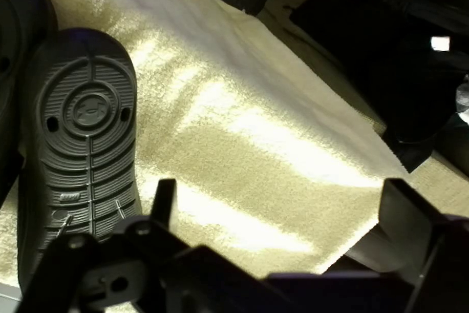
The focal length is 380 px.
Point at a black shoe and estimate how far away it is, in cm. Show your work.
Location: (79, 196)
Opposite edges: (26, 158), (134, 158)
Size in pixels = 134 - 26 = 108 px
Actual size ≈ 8.2 cm
Distance = focal length * actual size / size in pixels = 380 * 8.2 / 108 = 28.9 cm
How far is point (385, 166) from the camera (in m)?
0.421
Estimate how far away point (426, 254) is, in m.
0.129
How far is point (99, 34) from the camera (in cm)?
26.4
